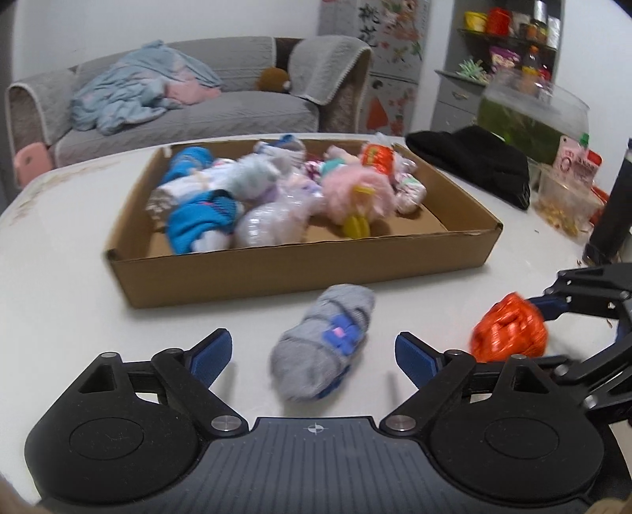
Can you tell if pixel x=358, y=359 is closer to the camera than the grey sock roll? Reply YES or NO.
=> NO
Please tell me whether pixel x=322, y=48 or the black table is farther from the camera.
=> This image doesn't seem to have a black table in it.
i need the depth for pixel x=453, y=218
=> Around 0.296 meters.
Which of these two is further from the camera: pixel x=239, y=243, pixel x=204, y=393?
=> Pixel x=239, y=243 is further away.
